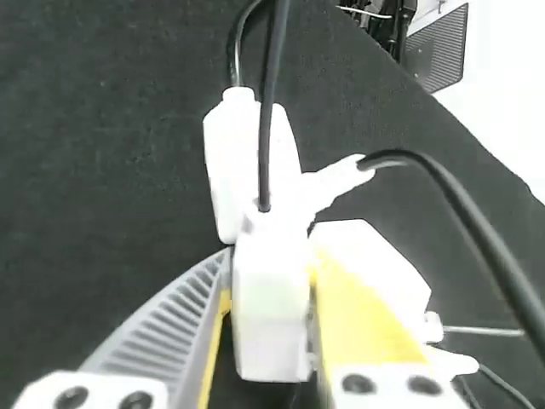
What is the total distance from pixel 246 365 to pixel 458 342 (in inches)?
5.54

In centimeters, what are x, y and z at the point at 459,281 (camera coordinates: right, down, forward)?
(10.8, 4.5, 21.4)

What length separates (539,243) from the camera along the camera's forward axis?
0.843 feet

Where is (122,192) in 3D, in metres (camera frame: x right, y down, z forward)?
(-0.045, -0.002, 0.124)

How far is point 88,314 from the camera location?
0.375 ft

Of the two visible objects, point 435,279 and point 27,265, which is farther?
point 435,279

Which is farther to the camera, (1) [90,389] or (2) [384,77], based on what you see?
(2) [384,77]

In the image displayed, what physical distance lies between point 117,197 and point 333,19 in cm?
13.3

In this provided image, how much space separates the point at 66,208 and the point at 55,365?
1.74 inches

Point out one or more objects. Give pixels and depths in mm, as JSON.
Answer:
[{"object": "grille", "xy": [437, 47], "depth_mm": 982}]

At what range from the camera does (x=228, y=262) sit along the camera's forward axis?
0.119 m

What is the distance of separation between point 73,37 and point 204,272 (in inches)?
3.34

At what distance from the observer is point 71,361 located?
11.0cm

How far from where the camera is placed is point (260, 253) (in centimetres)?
11.1

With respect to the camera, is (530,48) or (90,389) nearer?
(90,389)

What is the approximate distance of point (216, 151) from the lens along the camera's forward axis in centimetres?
12.7

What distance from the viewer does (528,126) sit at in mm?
751

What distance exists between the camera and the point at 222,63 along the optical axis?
5.92 inches
